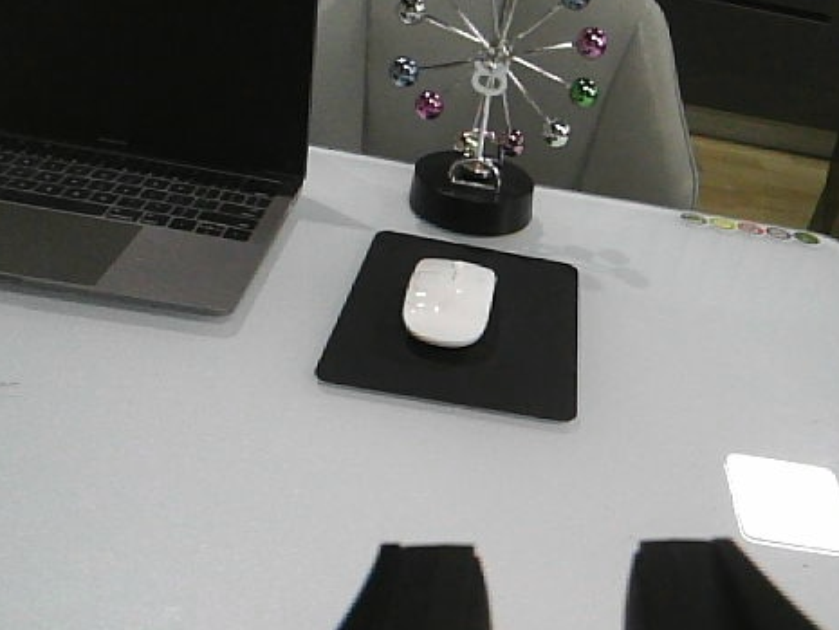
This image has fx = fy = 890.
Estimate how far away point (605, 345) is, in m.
0.64
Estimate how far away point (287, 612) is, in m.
0.40
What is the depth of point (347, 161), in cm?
80.7
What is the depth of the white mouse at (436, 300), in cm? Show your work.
Real size ~ 5.7 cm
Endpoints: (407, 294), (490, 311)
Size in the image = sqrt((490 - 407)**2 + (311 - 294)**2) = 85 px
Depth = focal length * real size / size in the image = 890 * 5.7 / 85 = 59.7 cm
